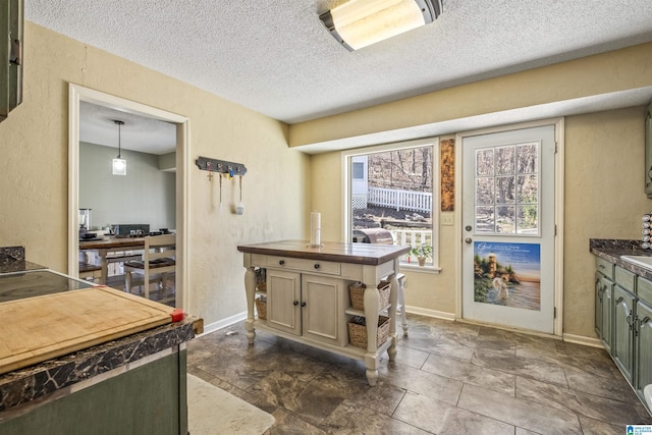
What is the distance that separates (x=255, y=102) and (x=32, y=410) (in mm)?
3107

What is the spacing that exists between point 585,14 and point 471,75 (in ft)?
2.82

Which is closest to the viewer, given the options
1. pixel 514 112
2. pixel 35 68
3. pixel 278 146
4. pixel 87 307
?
pixel 87 307

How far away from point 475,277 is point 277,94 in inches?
110

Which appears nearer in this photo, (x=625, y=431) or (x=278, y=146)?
(x=625, y=431)

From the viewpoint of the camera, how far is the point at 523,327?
116 inches

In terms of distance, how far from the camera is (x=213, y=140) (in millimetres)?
3025

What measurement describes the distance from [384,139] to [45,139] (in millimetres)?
2999

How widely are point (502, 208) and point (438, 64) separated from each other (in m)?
1.56

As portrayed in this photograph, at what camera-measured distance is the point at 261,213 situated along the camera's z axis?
3.57 meters

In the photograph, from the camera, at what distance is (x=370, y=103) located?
3256 mm

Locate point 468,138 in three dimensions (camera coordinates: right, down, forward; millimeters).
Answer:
(1508, -843, 3191)

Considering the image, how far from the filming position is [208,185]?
2980mm

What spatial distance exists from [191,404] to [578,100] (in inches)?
138

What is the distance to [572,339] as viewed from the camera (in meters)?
2.73

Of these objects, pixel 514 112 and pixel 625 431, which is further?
pixel 514 112

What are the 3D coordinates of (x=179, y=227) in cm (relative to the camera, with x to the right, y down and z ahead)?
(-137, 10, 281)

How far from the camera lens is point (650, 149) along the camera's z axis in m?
2.31

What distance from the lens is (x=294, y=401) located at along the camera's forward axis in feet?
6.22

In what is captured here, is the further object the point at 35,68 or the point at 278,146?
the point at 278,146

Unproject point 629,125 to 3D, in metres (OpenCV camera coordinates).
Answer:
(2.53, -0.77, 2.51)

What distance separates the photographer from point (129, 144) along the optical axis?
5480 millimetres

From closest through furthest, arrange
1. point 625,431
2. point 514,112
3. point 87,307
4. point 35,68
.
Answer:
point 87,307 < point 625,431 < point 35,68 < point 514,112
